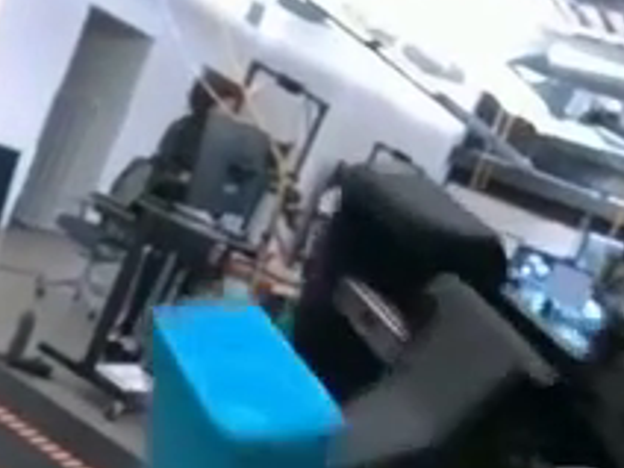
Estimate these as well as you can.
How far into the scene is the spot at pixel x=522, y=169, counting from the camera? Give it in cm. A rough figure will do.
It's 506 centimetres away.
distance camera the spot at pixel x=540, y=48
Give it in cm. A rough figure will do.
505 centimetres from the camera.
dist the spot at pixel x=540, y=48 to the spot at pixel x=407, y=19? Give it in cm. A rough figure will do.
Best guess: 67 centimetres.
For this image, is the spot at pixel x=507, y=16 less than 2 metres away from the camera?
no
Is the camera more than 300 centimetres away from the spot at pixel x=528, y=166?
yes
